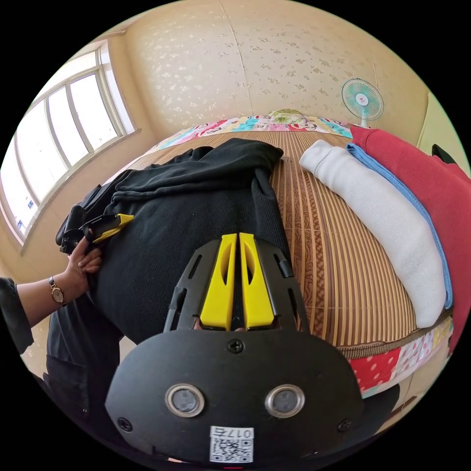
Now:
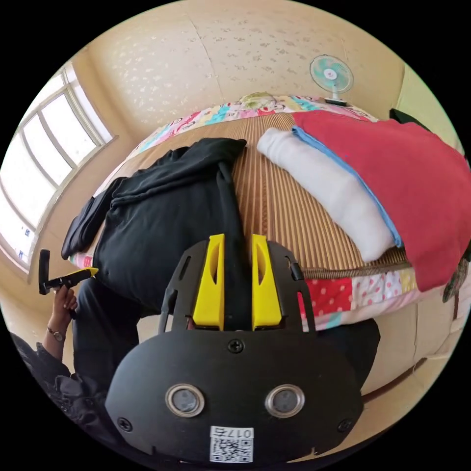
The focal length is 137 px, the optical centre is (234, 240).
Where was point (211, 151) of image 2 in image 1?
[245, 153]
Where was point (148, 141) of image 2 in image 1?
[170, 140]
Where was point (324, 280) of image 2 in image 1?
[378, 355]
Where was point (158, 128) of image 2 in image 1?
[182, 130]
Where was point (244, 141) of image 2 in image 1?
[281, 151]
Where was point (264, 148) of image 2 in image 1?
[311, 163]
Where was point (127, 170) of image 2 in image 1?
[141, 165]
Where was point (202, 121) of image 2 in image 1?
[229, 128]
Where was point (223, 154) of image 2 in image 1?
[262, 159]
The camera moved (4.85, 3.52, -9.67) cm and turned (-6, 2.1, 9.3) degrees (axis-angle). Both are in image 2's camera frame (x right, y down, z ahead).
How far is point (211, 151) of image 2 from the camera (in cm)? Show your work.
In image 1: (245, 153)
Lens distortion: too large to triangulate
Depth by eye ≈ 34.4 cm
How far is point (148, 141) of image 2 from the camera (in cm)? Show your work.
In image 1: (170, 140)
Lens distortion: too large to triangulate
Depth by eye ≈ 115.2 cm
